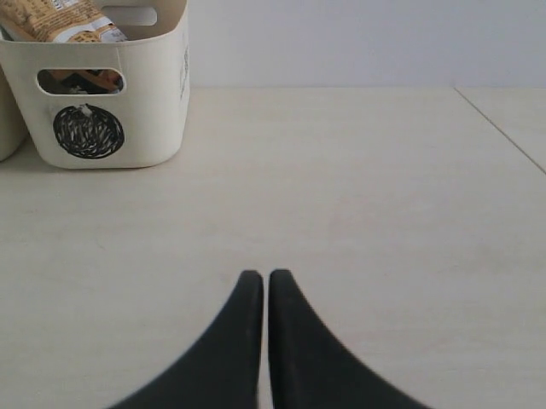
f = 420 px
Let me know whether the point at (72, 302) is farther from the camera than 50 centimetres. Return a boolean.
False

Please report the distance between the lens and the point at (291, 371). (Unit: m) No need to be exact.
Somewhere near 0.07 metres.

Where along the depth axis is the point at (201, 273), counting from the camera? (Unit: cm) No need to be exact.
Maybe 35 centimetres.

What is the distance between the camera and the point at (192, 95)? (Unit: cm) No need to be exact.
65 centimetres.

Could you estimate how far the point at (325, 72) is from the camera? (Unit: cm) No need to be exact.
Maybe 66 centimetres.

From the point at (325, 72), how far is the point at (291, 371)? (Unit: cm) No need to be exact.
Looks like 63 centimetres.

